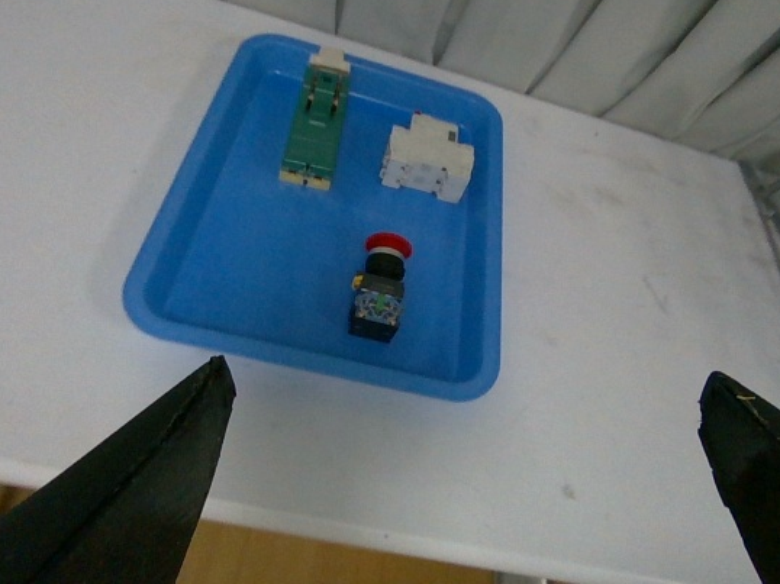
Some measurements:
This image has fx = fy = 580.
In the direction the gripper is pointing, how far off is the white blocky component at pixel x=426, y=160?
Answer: roughly 392 millimetres
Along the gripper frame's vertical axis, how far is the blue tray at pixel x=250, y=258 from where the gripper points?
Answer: 160 millimetres down
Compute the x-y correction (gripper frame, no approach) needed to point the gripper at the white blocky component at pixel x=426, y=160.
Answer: 10 millimetres right, 117 millimetres down
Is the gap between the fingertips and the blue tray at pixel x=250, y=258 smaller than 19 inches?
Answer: yes
